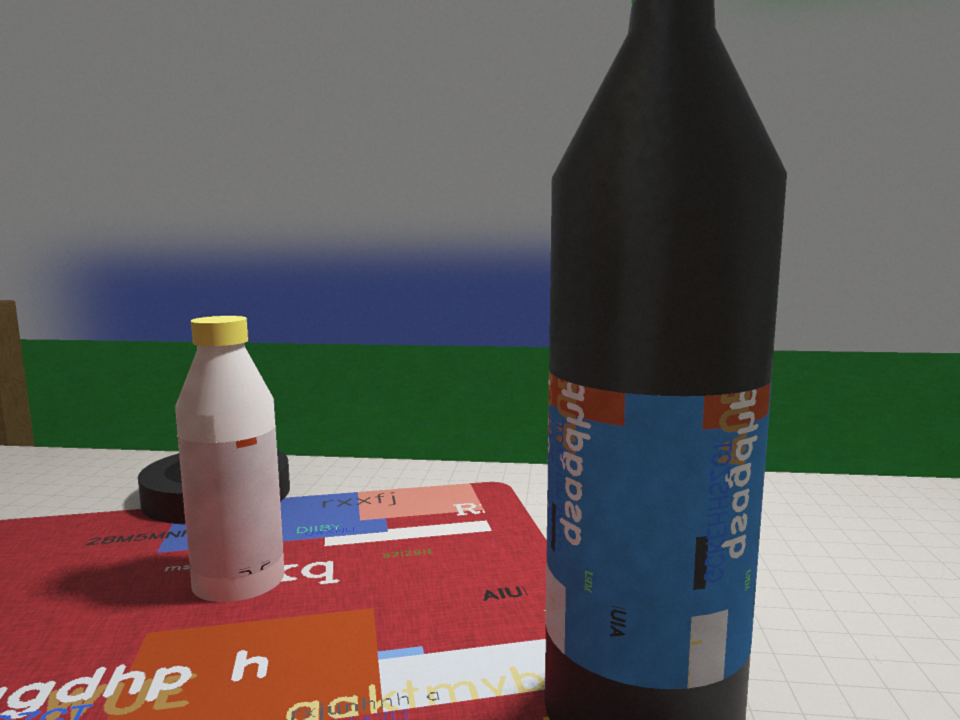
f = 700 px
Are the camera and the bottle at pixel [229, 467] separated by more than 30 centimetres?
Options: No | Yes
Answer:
Yes
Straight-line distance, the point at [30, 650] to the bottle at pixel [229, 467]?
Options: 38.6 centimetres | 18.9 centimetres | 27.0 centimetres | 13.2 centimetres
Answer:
13.2 centimetres
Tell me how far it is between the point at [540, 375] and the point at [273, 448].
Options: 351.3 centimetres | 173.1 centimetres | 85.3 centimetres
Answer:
351.3 centimetres
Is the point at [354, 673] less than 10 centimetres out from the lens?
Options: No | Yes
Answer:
No
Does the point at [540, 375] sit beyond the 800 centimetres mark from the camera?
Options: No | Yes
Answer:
No
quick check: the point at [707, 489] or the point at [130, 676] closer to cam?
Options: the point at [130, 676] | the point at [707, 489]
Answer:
the point at [707, 489]
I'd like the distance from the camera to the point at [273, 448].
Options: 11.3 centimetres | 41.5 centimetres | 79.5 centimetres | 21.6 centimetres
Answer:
41.5 centimetres
